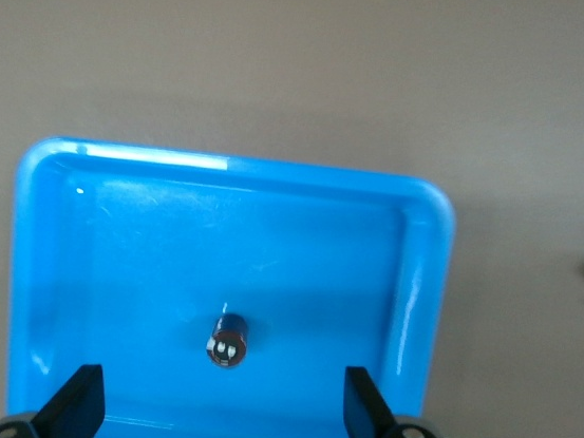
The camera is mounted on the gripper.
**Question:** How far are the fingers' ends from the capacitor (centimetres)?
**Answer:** 14.2

